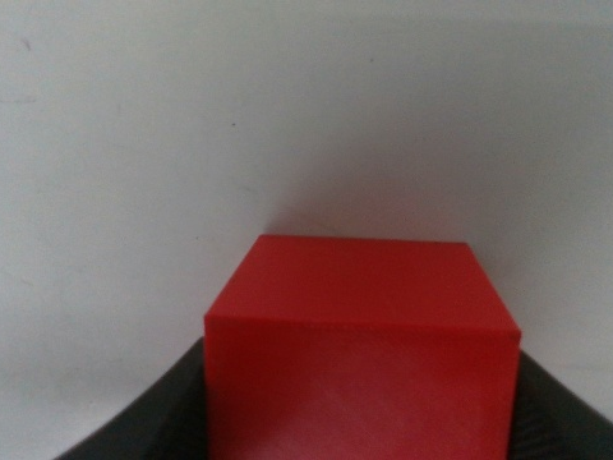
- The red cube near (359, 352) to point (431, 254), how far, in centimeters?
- 4.1 cm
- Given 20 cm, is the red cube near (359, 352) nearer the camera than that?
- Yes
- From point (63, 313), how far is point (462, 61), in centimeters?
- 11.4 cm
